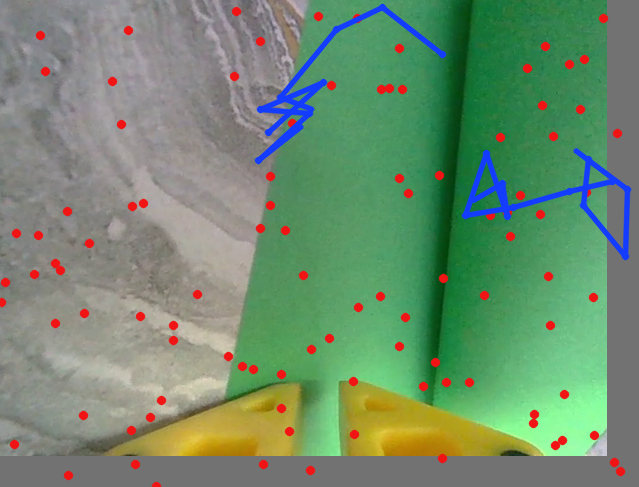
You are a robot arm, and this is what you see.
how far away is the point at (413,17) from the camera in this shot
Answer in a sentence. It's roughly 3.2 inches from the lens.
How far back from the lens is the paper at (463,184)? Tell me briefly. Approximately 3.8 inches.
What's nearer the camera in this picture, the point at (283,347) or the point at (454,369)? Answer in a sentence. That would be the point at (283,347).
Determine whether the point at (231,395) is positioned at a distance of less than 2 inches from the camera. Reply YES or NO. NO
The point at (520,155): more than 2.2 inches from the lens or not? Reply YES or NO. YES
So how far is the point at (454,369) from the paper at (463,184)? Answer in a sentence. I get 1.7 inches.
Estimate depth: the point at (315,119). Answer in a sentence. I'd say 3.0 inches.
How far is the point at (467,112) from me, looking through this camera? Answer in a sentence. The point at (467,112) sits about 3.7 inches away.
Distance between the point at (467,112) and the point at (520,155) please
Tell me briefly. About 0.6 inches apart.
